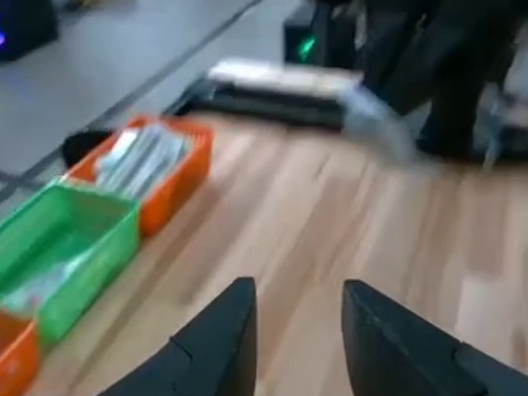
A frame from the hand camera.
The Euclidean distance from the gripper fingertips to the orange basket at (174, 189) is 0.425 metres.
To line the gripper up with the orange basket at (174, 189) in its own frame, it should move 0.102 metres to the left and 0.090 metres down.
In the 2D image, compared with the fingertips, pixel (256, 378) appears lower.
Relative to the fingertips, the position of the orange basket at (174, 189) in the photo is higher.
